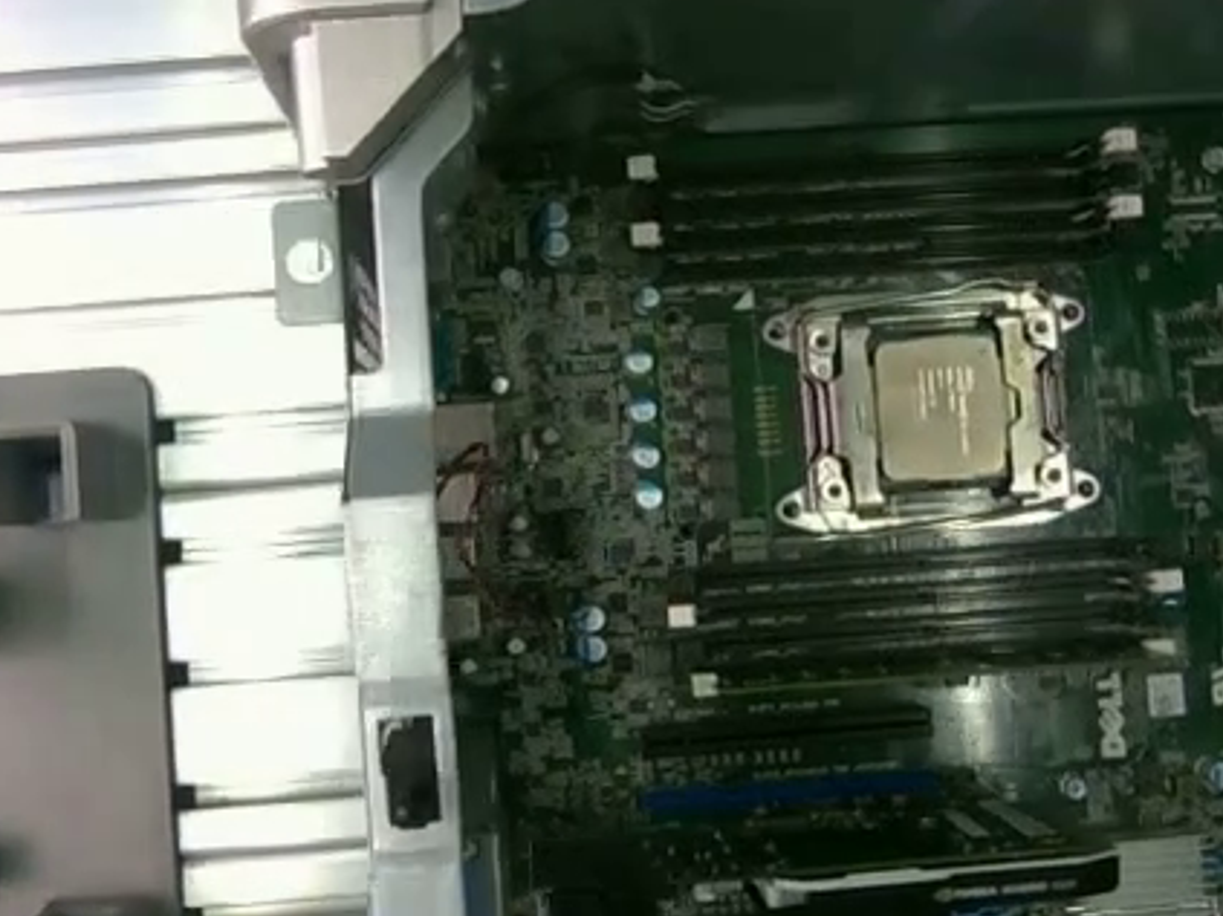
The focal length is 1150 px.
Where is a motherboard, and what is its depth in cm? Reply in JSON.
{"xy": [912, 481], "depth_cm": 35.2}
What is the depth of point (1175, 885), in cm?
34.9
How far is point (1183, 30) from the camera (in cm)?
30.1
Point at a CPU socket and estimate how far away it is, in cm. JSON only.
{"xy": [929, 388], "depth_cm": 35.3}
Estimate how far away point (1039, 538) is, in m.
0.358
